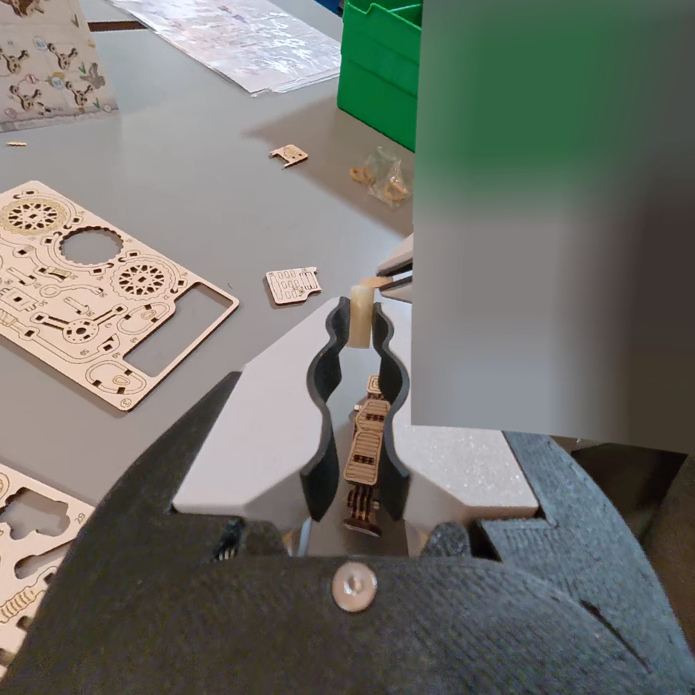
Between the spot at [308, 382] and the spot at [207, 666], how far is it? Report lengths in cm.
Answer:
6 centimeters.
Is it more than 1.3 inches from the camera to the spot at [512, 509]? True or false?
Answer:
True.
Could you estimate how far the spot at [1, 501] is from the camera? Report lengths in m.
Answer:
0.16 meters.
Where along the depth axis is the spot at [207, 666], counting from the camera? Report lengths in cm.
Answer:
4 centimeters.
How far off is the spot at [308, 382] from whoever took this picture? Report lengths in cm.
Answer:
9 centimeters.
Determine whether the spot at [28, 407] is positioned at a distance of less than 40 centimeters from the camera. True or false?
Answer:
True.
